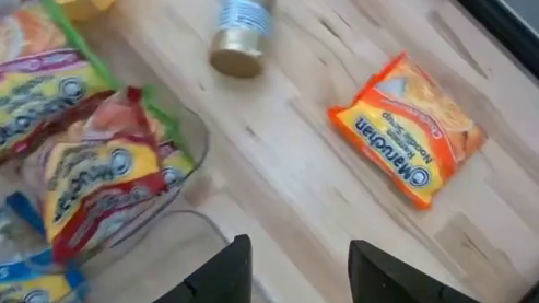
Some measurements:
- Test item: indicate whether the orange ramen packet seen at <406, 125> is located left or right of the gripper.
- right
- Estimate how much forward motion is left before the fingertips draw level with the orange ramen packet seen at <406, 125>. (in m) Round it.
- 0.27 meters
